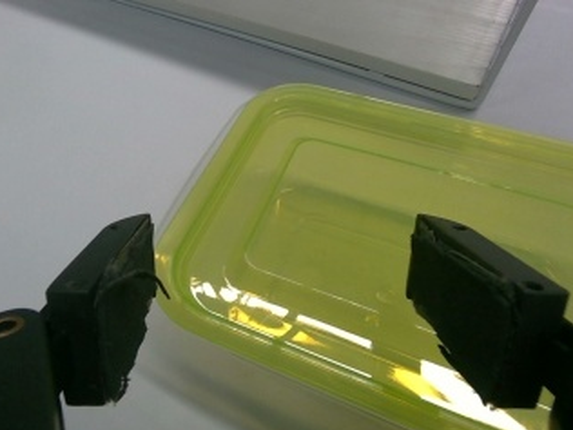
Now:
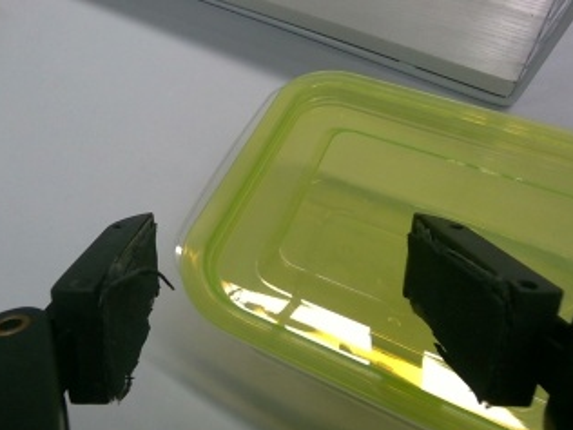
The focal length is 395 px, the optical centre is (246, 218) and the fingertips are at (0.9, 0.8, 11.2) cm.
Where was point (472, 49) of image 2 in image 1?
[437, 56]
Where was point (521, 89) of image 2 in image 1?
[484, 92]
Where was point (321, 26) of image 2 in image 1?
[293, 40]
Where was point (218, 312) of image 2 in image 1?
[191, 319]
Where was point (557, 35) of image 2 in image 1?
[512, 39]
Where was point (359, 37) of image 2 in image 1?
[330, 48]
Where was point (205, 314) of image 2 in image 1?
[177, 321]
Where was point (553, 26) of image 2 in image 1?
[510, 31]
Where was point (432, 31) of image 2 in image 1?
[399, 40]
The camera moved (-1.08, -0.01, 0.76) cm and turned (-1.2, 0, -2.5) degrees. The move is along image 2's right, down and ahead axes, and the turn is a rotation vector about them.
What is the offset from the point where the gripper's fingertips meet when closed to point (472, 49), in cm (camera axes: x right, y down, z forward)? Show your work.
In image 1: (437, 56)
Lens distortion: small
With the camera's turn undone = (437, 56) rotated by (1.2, 0, 2.5) degrees = (446, 55)
Parallax in x = 446 - 472 = -26 px
Pixels from centre = 446 - 246 = 200 px
Depth = (focal length * move right - pixels from centre * move ahead) / parallax = (395 * (-1.08) - 200 * 0.76) / (-26) = (-426.6 - 152) / (-26) = -578.6 / (-26) = 22.3 cm
Right of the camera: about 12.9 cm
Down from the camera: about -9.6 cm
From the fingertips = (right, down, depth) - fingertips = (12.9, -9.6, 22.3) - (0.9, 0.8, 11.2) = (12.0, -10.4, 11.1) cm
Between the fingers? no
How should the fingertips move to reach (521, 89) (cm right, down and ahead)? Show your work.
In image 1: (484, 92)
Lens distortion: small
With the camera's turn undone = (484, 92) rotated by (1.2, 0, 2.5) degrees = (491, 93)
Parallax in x = 491 - 521 = -30 px
Pixels from centre = 491 - 246 = 245 px
Depth = (focal length * move right - pixels from centre * move ahead) / parallax = (395 * (-1.08) - 245 * 0.76) / (-30) = (-426.6 - 186.2) / (-30) = -612.8 / (-30) = 20.4 cm
Right of the camera: about 14.4 cm
Down from the camera: about -6.7 cm
From the fingertips = (right, down, depth) - fingertips = (14.4, -6.7, 20.4) - (0.9, 0.8, 11.2) = (13.5, -7.5, 9.2) cm
Between the fingers? no
